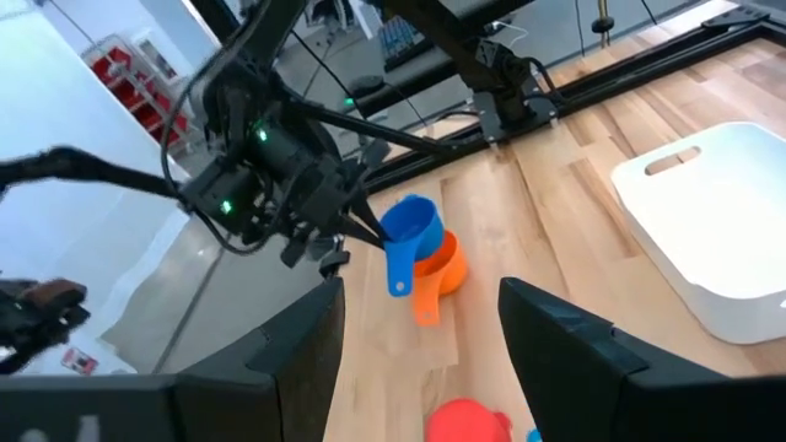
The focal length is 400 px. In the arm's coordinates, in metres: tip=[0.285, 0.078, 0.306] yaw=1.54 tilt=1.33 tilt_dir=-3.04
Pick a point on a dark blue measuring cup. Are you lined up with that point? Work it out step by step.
Dark blue measuring cup: pixel (410, 221)
Spot straight below the gripper: below the picture
Gap right in the picture ≈ -0.092 m
Gap up in the picture ≈ 0.343 m
Picture right, in the arm's axes = (cos(yaw), sin(yaw)) = (cos(1.54), sin(1.54)) = (0.031, 1.000)
Picture up, in the arm's axes = (-sin(yaw), cos(yaw)) = (-1.000, 0.031)
Move = gap right * picture right + gap up * picture up = -0.092 * (0.031, 1.000) + 0.343 * (-1.000, 0.031) = (-0.346, -0.081) m
Target = tip + move = (0.285, 0.078) + (-0.346, -0.081) = (-0.061, -0.003) m
Length of the move = sqrt((-0.346)^2 + (-0.081)^2) = 0.355 m
Lined up (within 0.02 m)? 0.355 >= 0.02, so no
